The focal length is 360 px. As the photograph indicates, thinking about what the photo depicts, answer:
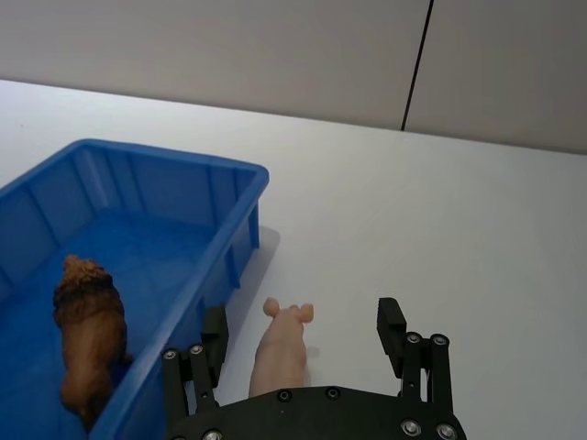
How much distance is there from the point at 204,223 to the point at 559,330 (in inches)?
11.75

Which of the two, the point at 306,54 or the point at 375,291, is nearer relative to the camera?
the point at 375,291

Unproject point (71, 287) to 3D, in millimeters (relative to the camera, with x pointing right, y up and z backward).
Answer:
(-120, -37, -195)

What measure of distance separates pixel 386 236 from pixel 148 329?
218 millimetres

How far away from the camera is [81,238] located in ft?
1.05

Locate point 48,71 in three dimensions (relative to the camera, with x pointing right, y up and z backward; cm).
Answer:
(-40.0, 24.6, -58.7)

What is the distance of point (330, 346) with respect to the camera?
0.822 feet

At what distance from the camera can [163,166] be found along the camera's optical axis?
0.30m

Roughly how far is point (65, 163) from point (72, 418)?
19.6 cm

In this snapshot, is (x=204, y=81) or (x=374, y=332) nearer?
(x=374, y=332)

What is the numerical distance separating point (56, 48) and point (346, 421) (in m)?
0.68

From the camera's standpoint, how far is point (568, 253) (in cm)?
32.5

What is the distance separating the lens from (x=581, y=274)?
306 mm

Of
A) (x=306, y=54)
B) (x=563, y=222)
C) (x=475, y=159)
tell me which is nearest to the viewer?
(x=563, y=222)

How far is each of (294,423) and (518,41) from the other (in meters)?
0.49

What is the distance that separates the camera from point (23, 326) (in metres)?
0.25

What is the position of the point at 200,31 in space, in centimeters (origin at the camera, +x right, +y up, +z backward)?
(-12.6, 26.1, -49.5)

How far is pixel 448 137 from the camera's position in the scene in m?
0.51

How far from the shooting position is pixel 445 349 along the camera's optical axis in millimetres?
147

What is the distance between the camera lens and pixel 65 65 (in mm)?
575

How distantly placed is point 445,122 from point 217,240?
0.40m

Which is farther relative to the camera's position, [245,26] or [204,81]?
[204,81]

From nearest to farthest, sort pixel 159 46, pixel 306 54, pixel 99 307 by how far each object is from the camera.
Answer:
pixel 99 307
pixel 306 54
pixel 159 46
